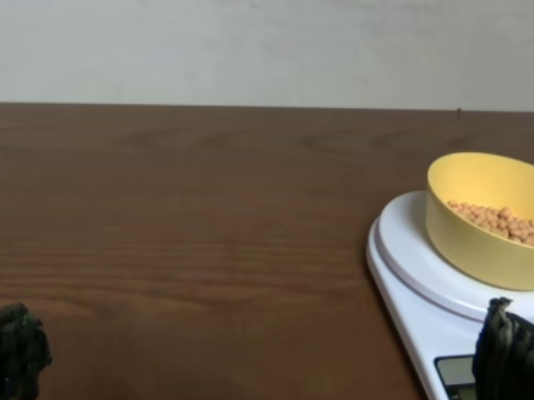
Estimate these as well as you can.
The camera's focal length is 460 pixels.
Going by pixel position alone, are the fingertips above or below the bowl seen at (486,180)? below
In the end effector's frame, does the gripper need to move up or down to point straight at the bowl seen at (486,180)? down
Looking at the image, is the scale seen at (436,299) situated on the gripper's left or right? right
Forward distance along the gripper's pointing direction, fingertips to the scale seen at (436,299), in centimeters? 16.3 centimeters
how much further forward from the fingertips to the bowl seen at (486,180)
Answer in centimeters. 25.8 centimeters
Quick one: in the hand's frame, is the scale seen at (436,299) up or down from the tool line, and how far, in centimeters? 13.3 centimeters down
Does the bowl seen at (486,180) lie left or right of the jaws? right
